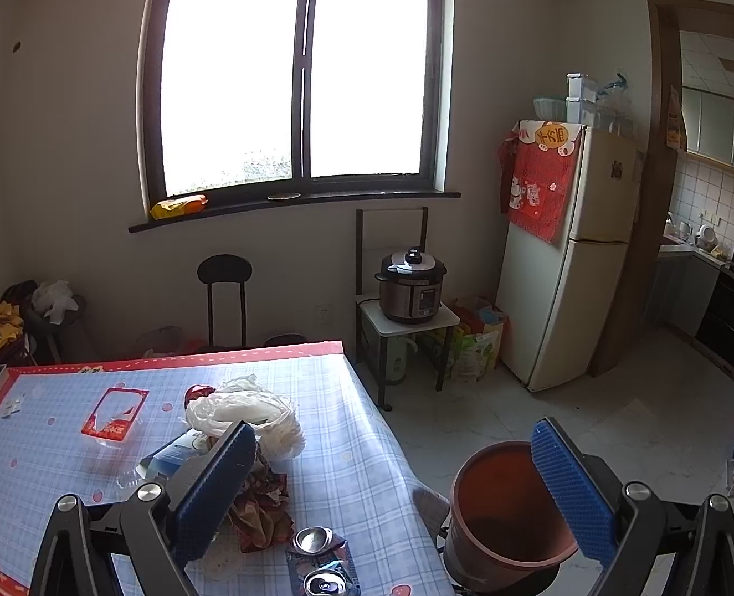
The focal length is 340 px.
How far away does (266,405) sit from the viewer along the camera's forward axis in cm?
43.8

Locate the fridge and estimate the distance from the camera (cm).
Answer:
(570, 254), 128.5 cm

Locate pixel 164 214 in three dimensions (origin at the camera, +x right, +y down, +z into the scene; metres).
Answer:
(-0.869, -0.371, 1.251)

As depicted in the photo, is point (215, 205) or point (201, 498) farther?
point (215, 205)

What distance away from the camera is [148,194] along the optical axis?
4.207ft

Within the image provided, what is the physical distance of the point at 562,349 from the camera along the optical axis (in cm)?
153.3

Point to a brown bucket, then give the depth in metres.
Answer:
(503, 514), 0.563 metres

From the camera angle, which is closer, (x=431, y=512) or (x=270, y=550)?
(x=270, y=550)

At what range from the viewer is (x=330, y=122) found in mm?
1479

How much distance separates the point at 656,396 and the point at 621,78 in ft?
6.054

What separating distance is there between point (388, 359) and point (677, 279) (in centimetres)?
260.1

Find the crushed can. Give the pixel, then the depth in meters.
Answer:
(323, 564), 0.335 meters

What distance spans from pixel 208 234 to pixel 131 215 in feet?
1.258

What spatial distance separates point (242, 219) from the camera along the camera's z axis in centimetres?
139.7

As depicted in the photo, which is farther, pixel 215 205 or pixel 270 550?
pixel 215 205

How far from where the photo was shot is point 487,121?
152.9 centimetres

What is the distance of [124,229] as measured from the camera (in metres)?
1.210

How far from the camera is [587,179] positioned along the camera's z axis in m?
1.120

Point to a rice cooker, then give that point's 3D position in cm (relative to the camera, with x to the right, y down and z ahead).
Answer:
(411,287), at (18.0, -4.4, 136.7)

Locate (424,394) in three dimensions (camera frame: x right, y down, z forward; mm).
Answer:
(290, 489, 1670)

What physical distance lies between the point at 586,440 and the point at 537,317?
67.9cm
